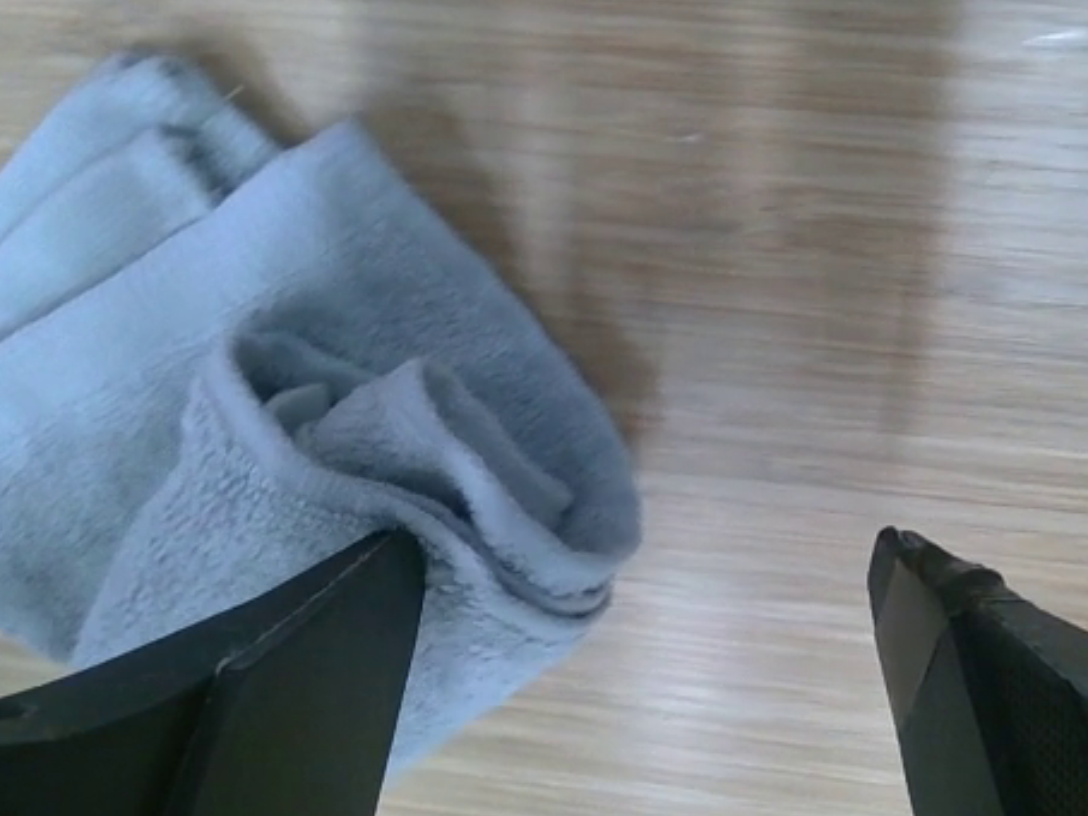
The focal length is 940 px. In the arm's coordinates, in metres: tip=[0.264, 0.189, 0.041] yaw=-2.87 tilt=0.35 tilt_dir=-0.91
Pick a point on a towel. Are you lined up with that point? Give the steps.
Towel: at (200, 354)
Where the gripper would land: (666, 449)
Error right in the picture ~ -0.078 m
Error up in the picture ~ 0.022 m
Picture right, in the arm's axes = (cos(yaw), sin(yaw)) = (cos(-2.87), sin(-2.87)) = (-0.963, -0.268)
Picture up, in the arm's axes = (-sin(yaw), cos(yaw)) = (0.268, -0.963)
Move = error right * picture right + error up * picture up = -0.078 * (-0.963, -0.268) + 0.022 * (0.268, -0.963) = (0.081, 0.000) m
Target = tip + move = (0.264, 0.189) + (0.081, 0.000) = (0.345, 0.189) m
Distance to move = sqrt(0.081**2 + 0.000**2) = 0.081 m
Lined up (within 0.02 m)? 0.081 >= 0.02, so no
